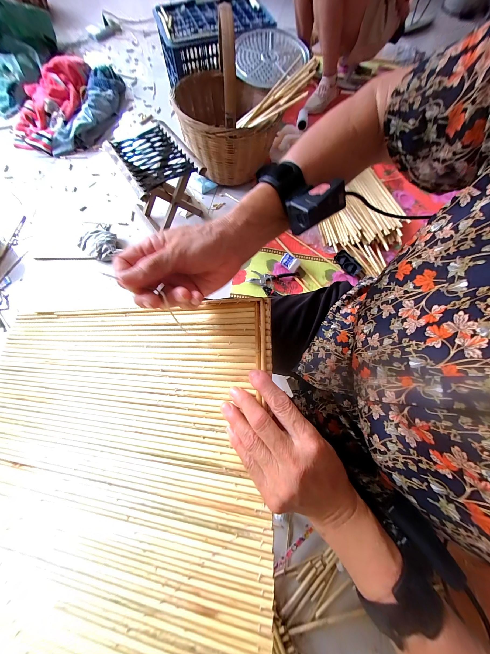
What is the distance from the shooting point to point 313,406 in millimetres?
309

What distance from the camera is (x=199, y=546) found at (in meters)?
0.23

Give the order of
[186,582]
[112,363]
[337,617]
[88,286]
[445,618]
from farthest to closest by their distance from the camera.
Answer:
1. [88,286]
2. [337,617]
3. [112,363]
4. [186,582]
5. [445,618]

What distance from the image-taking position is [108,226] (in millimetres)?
859

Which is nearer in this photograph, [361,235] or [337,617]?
[337,617]

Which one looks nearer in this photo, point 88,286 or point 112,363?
point 112,363

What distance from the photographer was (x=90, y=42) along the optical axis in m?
1.14

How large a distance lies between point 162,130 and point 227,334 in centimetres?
80.0

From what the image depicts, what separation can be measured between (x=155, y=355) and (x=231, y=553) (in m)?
0.23

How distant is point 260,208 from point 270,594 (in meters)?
0.38

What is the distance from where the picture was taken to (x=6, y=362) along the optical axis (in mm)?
376

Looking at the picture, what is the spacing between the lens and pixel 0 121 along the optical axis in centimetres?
97.1

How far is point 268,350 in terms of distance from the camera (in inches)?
9.61

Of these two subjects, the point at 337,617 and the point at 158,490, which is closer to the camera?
the point at 158,490

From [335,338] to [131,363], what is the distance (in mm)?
295

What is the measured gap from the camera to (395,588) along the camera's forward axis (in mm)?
178

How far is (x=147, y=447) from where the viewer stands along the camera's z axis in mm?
267

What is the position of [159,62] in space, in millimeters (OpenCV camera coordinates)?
(-444, -1381, 1130)

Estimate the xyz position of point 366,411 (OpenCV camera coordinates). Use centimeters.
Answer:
(12.8, 9.0, 22.8)

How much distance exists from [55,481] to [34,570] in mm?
94

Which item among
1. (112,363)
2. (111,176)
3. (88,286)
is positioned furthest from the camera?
(111,176)

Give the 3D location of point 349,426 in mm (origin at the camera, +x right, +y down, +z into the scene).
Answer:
(133, 126, 275)

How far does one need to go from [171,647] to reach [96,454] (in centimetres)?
20.2
